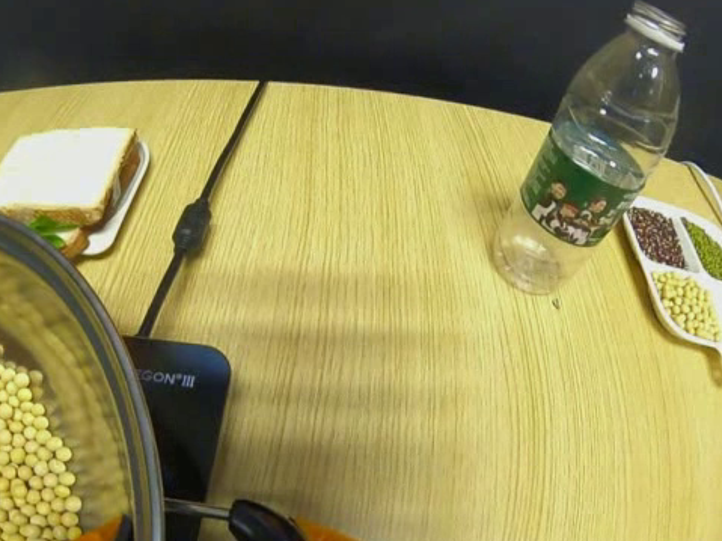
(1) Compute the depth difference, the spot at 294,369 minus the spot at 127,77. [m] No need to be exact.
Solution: -0.22 m
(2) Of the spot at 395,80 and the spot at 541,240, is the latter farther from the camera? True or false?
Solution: false
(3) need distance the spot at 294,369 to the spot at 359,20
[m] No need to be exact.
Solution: 0.40 m
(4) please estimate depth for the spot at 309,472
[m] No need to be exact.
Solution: 0.24 m
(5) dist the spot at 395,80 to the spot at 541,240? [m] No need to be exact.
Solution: 0.31 m
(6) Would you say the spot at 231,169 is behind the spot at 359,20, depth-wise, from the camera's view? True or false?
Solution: false
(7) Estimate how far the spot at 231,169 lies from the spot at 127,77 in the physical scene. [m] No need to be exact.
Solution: 0.26 m
